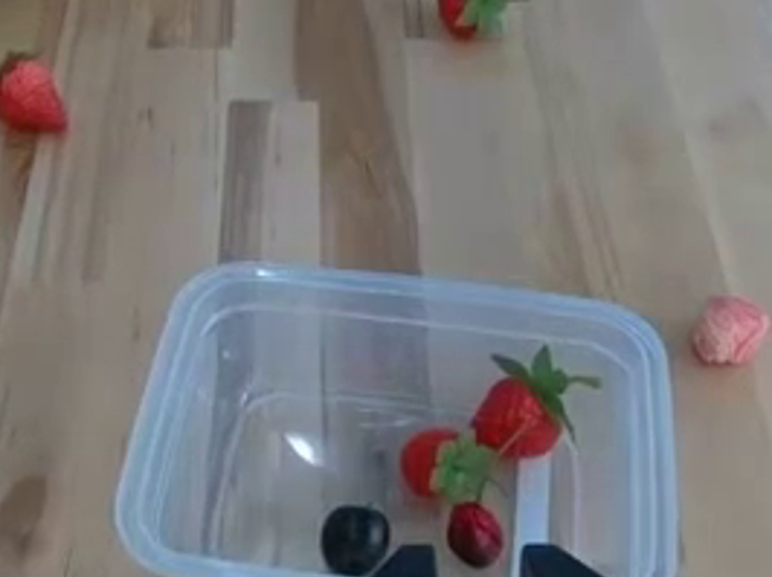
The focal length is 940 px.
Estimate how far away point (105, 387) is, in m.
0.367
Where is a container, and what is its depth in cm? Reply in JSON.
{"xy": [320, 360], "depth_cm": 37.7}
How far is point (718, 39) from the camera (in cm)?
50.1
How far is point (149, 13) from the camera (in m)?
0.489
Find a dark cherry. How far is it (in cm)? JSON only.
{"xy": [355, 534], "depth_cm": 32.4}
